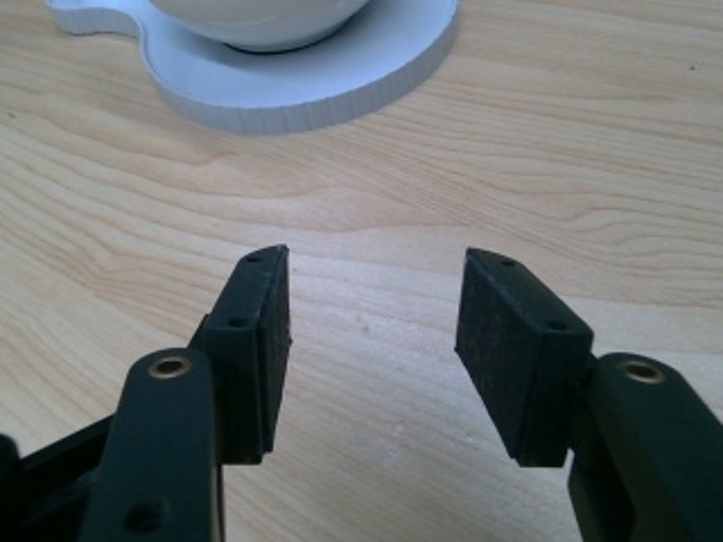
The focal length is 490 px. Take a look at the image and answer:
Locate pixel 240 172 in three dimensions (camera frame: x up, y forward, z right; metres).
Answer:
(0.043, 0.213, -0.053)

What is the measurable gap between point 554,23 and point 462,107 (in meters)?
0.08

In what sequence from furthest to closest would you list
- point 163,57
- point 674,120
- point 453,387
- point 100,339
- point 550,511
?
point 163,57, point 674,120, point 100,339, point 453,387, point 550,511

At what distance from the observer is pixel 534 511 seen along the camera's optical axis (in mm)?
133

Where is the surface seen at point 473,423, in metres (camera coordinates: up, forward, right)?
(-0.045, 0.146, 0.033)

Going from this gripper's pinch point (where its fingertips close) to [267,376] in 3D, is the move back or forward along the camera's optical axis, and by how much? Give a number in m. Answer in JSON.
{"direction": "back", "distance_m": 0.033}

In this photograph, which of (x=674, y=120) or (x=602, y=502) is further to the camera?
(x=674, y=120)

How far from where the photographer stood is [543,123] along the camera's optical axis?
21.0 cm

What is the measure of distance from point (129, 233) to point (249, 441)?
0.15 m

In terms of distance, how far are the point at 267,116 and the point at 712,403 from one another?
0.629 feet

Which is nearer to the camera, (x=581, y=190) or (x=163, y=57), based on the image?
(x=581, y=190)

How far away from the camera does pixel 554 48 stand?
0.777 feet

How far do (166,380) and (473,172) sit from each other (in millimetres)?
160

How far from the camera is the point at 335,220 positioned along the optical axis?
19.3 centimetres

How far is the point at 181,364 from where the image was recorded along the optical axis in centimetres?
7.0

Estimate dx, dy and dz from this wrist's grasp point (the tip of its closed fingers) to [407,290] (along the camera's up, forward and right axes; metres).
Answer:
(0.000, 0.060, 0.013)

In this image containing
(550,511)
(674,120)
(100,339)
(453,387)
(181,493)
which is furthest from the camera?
(674,120)

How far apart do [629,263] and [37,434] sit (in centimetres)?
20.6

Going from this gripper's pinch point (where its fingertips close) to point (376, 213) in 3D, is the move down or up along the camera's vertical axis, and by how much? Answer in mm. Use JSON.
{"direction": "up", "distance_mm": 29}

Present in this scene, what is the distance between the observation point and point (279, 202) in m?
0.20

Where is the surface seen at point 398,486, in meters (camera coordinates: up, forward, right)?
(-0.061, 0.139, 0.010)

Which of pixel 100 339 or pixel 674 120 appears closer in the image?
pixel 100 339

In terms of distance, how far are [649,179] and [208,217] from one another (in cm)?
17.2

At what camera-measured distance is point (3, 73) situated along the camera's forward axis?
0.919 ft

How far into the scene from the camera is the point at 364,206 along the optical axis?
0.20 meters

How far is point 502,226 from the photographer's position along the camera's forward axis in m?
0.18

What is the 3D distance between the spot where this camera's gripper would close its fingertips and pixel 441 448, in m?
0.06
